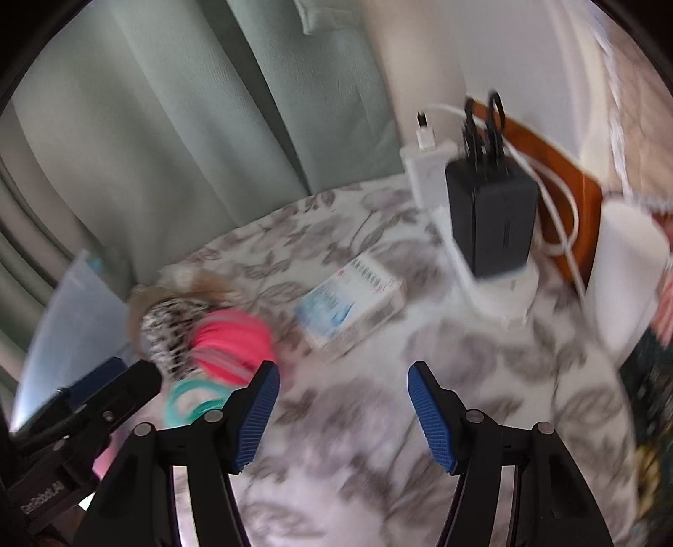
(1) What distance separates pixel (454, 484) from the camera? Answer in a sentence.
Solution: The camera is 3.9in from pixel (454, 484).
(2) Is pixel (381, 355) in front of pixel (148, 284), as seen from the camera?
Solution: Yes
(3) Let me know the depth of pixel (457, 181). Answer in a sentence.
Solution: It's roughly 4.2in from the lens.
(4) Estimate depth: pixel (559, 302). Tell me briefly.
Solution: 5.0in.
